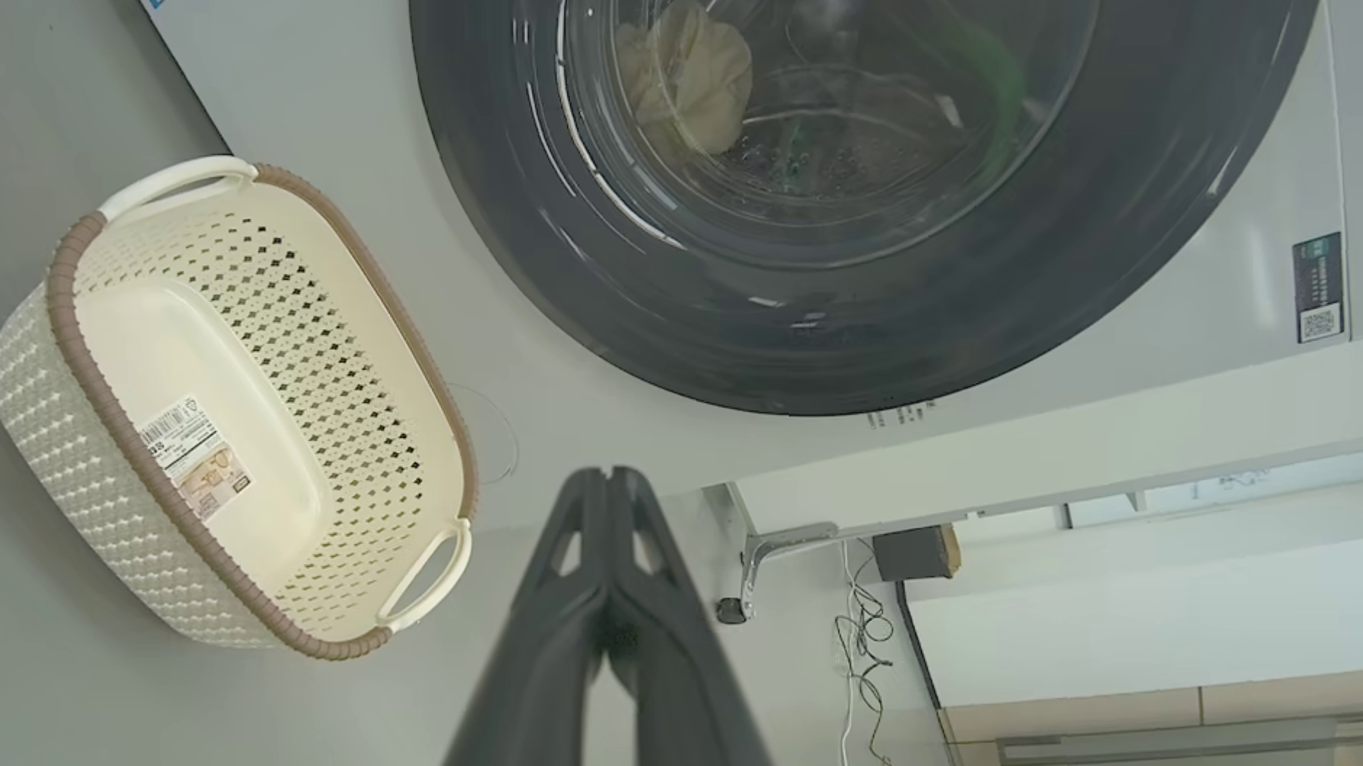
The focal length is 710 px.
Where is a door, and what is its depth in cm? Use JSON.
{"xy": [1196, 169], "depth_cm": 35.0}
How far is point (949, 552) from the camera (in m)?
3.254
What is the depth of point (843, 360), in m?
0.450
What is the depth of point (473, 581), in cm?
70.9
